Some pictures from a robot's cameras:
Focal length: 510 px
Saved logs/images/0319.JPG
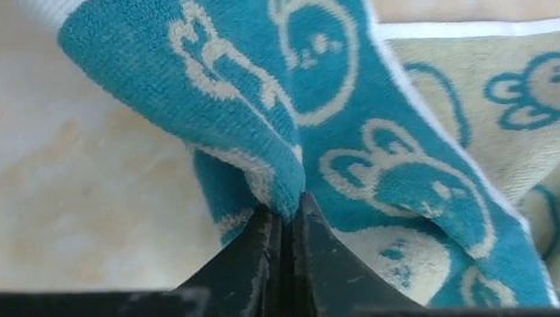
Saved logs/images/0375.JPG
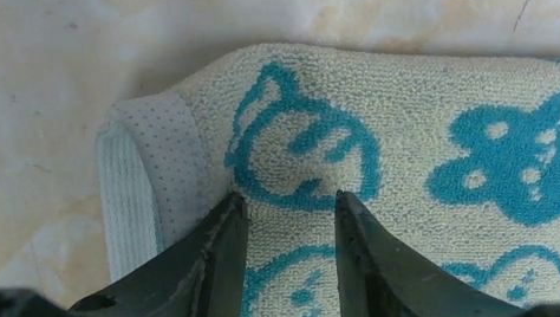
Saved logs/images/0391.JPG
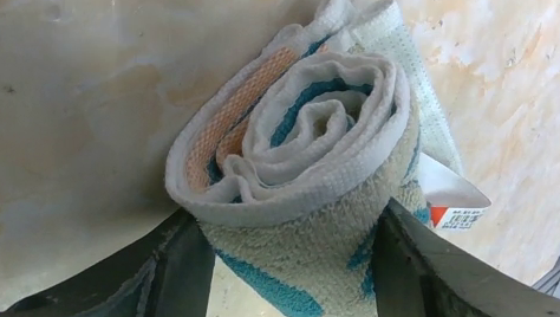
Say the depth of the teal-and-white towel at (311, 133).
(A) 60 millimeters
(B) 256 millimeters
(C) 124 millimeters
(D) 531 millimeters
C
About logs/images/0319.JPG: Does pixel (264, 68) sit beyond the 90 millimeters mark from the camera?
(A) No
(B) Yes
B
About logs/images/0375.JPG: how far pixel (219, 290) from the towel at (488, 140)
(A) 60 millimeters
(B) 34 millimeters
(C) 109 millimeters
C
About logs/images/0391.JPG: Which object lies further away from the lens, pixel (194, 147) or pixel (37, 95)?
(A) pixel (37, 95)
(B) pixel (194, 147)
B
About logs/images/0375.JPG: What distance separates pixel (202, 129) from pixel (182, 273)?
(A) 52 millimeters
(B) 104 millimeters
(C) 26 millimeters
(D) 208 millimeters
A
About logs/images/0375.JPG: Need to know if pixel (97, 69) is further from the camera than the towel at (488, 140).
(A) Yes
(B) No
B
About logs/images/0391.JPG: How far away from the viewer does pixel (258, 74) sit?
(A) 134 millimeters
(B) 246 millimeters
A
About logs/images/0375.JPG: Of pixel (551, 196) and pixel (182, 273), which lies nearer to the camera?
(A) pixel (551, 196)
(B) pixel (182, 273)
B
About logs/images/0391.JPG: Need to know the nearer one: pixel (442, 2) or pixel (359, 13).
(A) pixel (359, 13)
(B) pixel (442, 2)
A
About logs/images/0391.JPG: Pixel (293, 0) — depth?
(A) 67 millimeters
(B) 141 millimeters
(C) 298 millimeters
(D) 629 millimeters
B
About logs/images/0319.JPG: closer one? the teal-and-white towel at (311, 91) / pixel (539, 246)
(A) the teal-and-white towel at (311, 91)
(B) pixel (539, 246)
A
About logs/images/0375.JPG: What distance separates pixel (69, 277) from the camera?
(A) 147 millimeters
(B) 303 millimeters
A
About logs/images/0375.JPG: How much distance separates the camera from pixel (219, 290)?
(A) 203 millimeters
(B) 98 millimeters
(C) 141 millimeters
B
